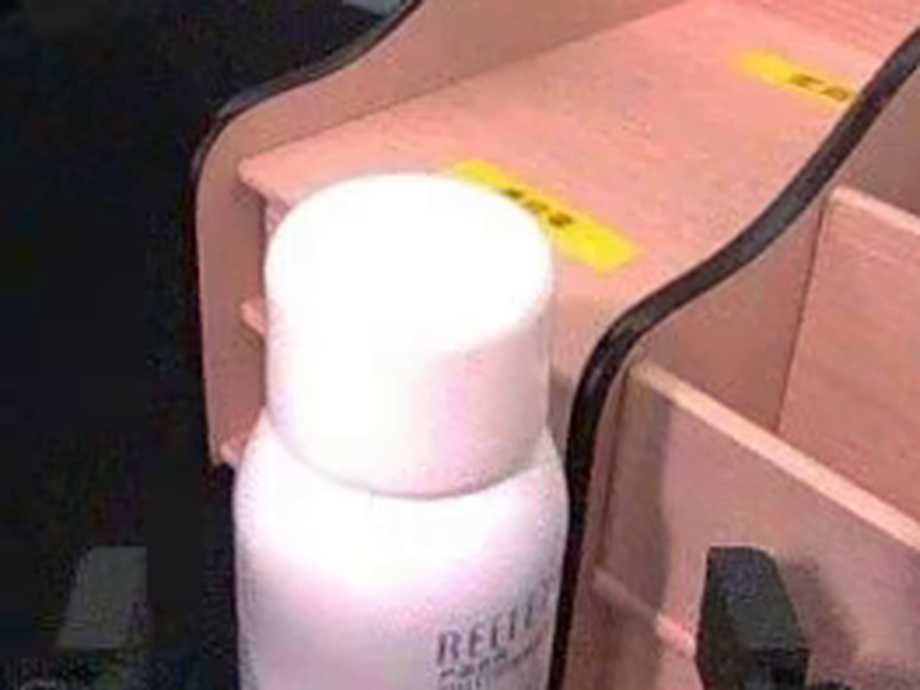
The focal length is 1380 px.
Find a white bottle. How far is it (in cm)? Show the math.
Position in the image: (397, 506)
Endpoints: (239, 538), (565, 528)
Span in the image = sqrt((565 - 239)^2 + (538 - 528)^2) = 326 px
Actual span ≈ 4.1 cm
Distance = focal length * actual span / span in the image = 1380 * 4.1 / 326 = 17.4 cm
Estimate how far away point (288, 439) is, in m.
0.168
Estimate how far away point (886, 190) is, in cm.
27.6
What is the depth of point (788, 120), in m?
0.335
